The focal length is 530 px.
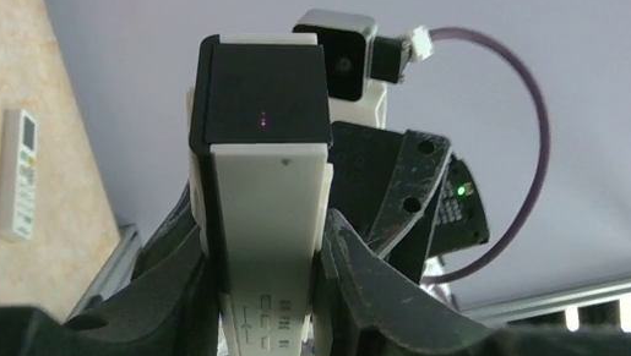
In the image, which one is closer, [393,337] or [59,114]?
[393,337]

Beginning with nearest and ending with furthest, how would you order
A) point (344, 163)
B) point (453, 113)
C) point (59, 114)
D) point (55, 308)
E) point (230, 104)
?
point (230, 104), point (344, 163), point (55, 308), point (59, 114), point (453, 113)

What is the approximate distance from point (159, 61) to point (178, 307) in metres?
0.792

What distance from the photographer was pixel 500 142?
892 millimetres

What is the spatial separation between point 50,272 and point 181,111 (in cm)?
33.6

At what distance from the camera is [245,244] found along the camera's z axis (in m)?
0.105

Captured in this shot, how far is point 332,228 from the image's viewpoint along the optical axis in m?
0.128

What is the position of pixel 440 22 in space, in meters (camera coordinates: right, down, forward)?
(0.192, -0.241, 0.824)

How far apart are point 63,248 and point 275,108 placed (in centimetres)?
63.9

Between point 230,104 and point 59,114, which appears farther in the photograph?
point 59,114

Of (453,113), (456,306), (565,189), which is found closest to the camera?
(453,113)

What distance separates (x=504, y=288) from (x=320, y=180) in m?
0.972

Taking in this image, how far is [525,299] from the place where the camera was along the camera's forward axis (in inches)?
39.13

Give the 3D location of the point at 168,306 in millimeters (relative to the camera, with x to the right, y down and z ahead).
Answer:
(-22, 19, 80)

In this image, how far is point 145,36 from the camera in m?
0.798

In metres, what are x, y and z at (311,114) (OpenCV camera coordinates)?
(-0.001, -0.011, 0.089)

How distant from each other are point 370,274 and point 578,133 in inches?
35.66

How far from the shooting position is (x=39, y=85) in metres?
0.660

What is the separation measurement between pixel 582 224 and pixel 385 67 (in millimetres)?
803

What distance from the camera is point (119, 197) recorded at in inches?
34.76

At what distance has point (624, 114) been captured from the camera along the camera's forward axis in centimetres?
89.1

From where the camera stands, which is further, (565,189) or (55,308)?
(565,189)

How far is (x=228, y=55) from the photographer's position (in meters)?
0.095
